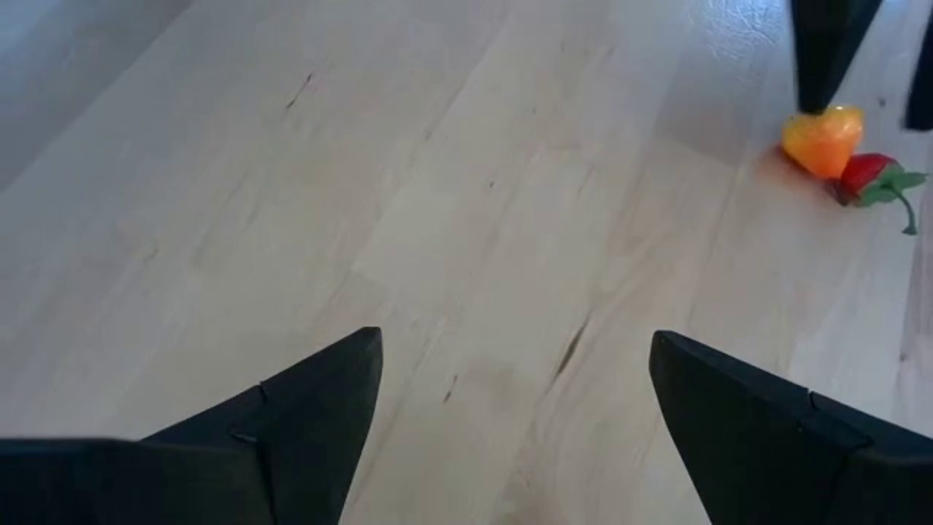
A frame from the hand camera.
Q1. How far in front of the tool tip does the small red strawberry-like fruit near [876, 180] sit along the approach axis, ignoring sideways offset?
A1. The small red strawberry-like fruit near [876, 180]: 0.128m.

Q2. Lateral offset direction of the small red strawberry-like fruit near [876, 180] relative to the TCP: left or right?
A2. Confirmed: right.

